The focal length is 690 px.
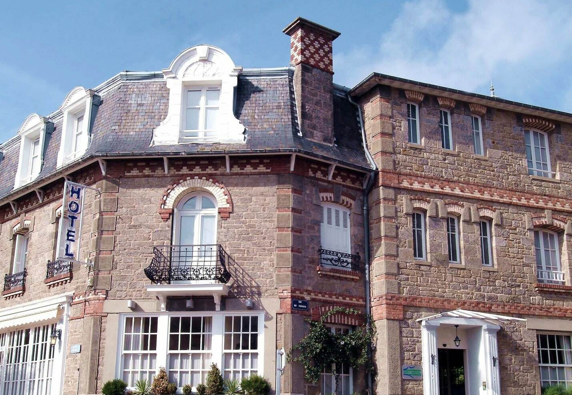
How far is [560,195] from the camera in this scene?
20.7 m

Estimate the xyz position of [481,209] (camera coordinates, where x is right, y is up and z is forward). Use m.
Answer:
(5.53, -0.33, 19.39)

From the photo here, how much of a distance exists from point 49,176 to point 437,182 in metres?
10.7

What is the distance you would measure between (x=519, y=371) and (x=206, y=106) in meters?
11.1

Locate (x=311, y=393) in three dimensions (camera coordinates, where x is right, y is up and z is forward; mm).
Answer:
(614, -4696, 16394)

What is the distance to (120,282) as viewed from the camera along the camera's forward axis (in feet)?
56.1

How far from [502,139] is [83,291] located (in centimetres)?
1259

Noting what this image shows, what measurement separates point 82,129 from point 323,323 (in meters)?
8.95

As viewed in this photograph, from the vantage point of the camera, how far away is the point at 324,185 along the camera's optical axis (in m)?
18.0

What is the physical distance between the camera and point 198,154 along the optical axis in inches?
684

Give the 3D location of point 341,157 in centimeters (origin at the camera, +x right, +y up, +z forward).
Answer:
(146, 104, 1814)

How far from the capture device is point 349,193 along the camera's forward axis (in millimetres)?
18413

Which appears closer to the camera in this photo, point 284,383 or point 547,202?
point 284,383

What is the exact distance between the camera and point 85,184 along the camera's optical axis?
60.6ft

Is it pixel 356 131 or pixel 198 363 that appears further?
pixel 356 131

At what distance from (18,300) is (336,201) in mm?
9688

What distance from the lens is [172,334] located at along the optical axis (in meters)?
16.8

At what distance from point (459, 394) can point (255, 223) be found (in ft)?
23.6

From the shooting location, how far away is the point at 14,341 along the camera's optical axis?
65.8ft

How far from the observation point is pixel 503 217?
64.5 feet

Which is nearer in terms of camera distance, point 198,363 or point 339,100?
point 198,363
